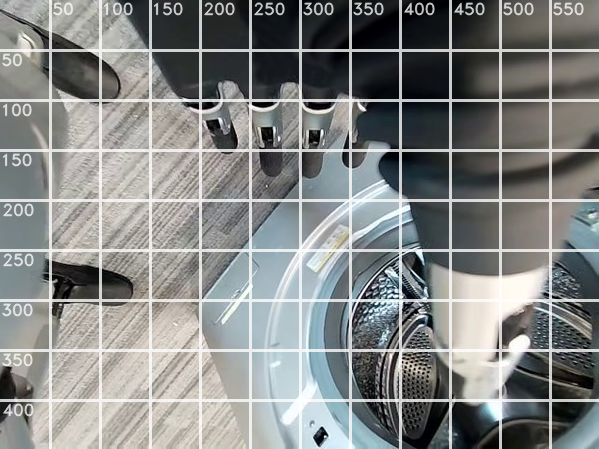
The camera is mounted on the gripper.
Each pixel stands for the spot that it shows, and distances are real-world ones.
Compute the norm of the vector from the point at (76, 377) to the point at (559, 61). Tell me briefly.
roughly 78 cm
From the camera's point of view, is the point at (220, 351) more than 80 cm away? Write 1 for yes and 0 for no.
0
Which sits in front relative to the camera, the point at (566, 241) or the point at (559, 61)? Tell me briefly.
The point at (559, 61), it seems.
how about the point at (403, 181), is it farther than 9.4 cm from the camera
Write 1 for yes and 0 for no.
0
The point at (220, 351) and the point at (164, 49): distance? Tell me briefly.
Straight line: 51 cm.
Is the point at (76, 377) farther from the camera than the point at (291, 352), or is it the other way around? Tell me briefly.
Farther: the point at (76, 377)
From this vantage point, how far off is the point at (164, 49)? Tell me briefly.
7 cm.
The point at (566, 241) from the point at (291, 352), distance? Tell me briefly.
Around 35 cm.
